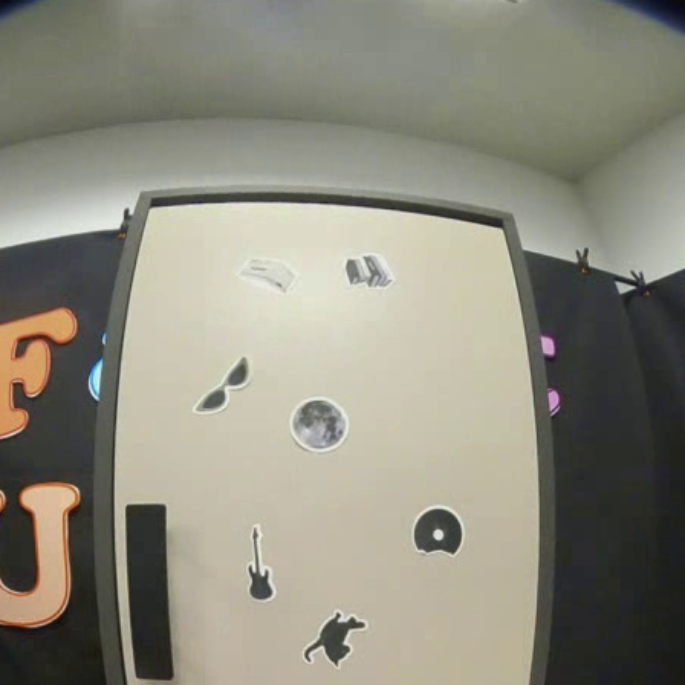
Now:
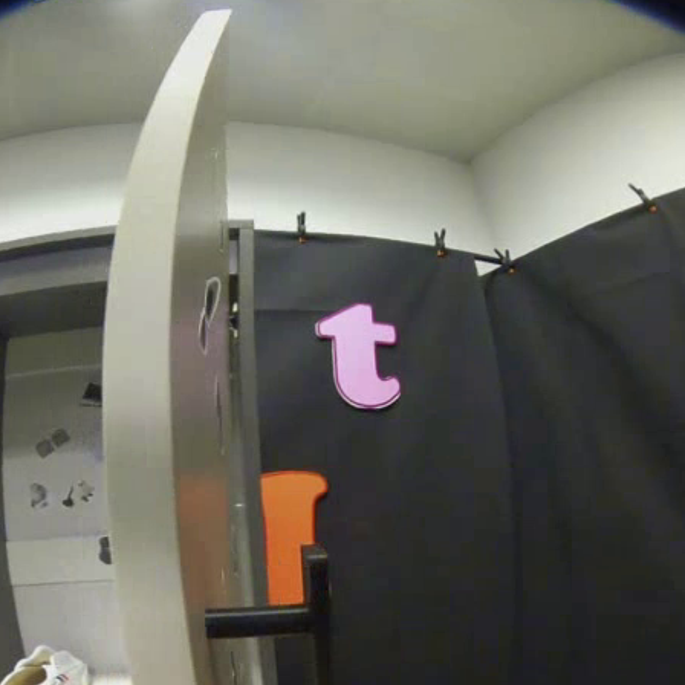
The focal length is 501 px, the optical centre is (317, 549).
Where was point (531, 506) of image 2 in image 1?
[671, 523]
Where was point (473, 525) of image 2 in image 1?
[619, 537]
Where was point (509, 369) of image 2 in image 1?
[654, 389]
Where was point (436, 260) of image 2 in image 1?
[581, 278]
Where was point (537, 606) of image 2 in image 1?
[669, 619]
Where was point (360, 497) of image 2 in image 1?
hidden
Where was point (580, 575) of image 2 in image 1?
out of view
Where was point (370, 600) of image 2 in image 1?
hidden
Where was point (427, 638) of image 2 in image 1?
[568, 644]
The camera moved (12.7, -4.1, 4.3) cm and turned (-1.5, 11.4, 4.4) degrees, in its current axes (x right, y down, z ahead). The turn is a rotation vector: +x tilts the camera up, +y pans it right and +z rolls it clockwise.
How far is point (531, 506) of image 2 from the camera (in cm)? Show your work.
In image 1: (671, 523)
Lens distortion: too large to triangulate
Depth ≈ 104.8 cm
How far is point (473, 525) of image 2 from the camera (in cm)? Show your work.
In image 1: (619, 537)
Lens distortion: too large to triangulate
Depth ≈ 104.2 cm
